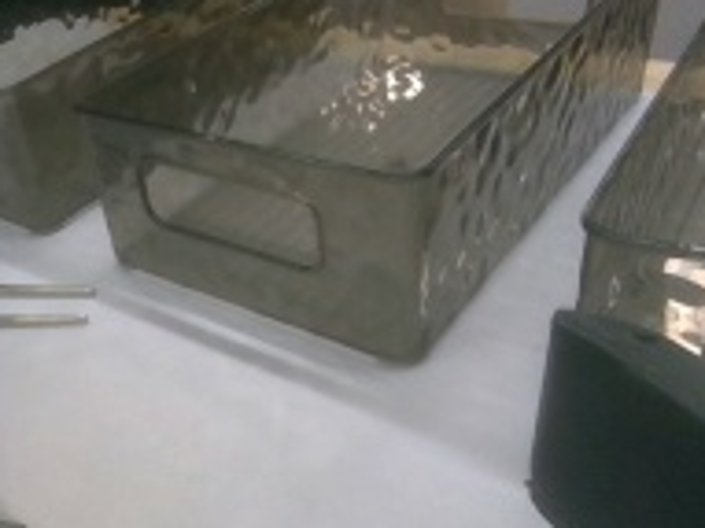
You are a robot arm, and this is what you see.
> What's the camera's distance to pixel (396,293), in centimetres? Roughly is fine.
Approximately 27 cm.
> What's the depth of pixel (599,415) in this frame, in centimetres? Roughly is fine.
9 cm from the camera.
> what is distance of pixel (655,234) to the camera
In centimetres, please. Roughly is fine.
Approximately 34 cm.
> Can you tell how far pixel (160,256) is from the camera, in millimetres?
Approximately 331 mm.
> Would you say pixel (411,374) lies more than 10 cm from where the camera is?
yes
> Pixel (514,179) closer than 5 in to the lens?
no
